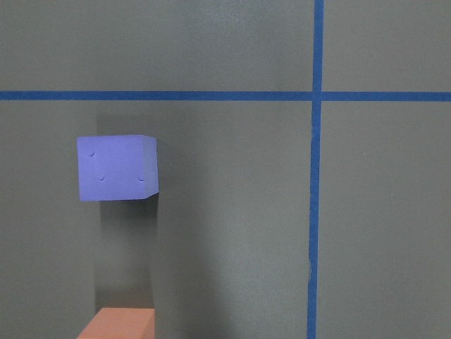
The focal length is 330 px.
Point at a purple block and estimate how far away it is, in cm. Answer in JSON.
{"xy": [118, 169], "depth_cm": 30.3}
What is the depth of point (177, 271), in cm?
36.8
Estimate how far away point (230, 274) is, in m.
0.37
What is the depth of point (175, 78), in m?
0.36
